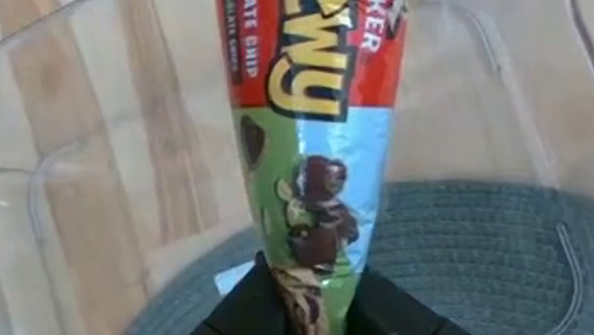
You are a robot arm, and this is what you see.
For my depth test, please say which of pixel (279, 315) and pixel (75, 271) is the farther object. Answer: pixel (75, 271)
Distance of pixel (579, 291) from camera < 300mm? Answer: yes
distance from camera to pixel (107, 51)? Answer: 264mm
